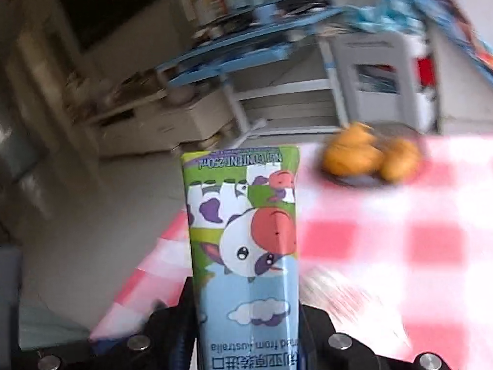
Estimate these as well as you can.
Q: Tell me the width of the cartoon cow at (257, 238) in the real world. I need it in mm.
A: 24 mm
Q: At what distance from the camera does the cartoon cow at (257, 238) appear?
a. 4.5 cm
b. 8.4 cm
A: b. 8.4 cm
